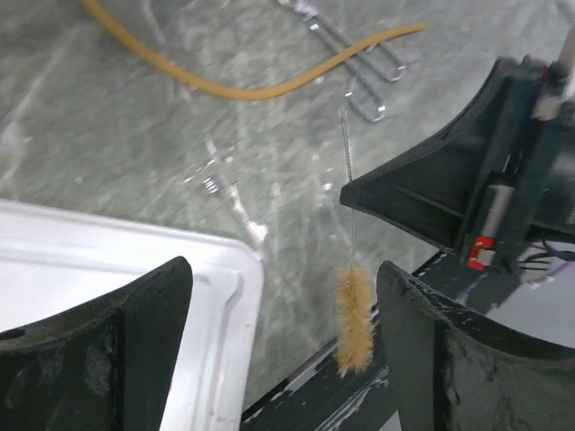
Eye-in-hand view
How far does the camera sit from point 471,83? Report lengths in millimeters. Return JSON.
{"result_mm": 449}

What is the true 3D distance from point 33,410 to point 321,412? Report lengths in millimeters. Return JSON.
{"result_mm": 346}

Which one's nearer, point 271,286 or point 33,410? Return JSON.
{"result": "point 33,410"}

